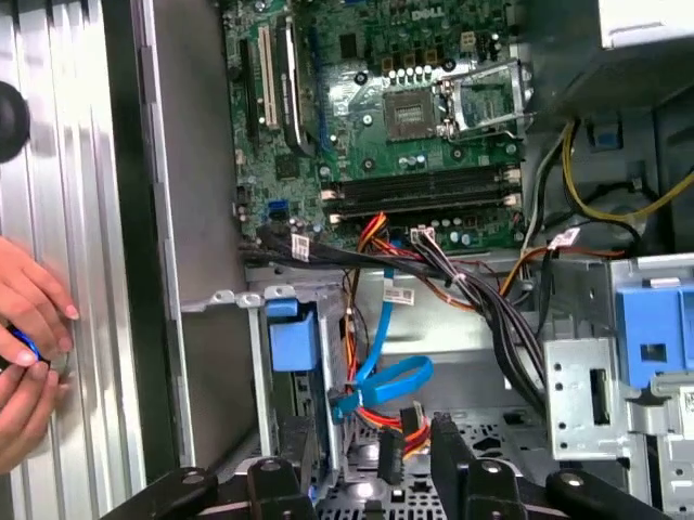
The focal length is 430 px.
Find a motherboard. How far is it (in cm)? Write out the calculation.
Location: (374, 105)
Edges: (233, 126), (515, 126)
Apparent span = 515 - 233 = 282 px
Actual span ≈ 24.2 cm
Depth = focal length × actual span / apparent span = 430 × 24.2 / 282 = 36.9 cm
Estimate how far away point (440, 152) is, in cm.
36.0
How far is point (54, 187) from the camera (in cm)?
43.7
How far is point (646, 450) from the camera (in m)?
0.21
